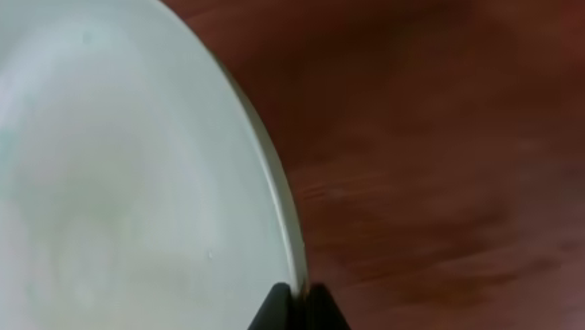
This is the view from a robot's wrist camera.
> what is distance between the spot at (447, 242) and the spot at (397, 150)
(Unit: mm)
56
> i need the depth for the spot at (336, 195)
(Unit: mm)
243
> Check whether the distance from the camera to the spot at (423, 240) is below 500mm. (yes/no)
Yes
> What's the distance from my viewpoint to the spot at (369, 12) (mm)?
231
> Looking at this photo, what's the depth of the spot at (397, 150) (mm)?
236
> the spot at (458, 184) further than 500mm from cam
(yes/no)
No
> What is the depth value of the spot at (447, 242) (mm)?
236
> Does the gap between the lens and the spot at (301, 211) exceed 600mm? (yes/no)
No
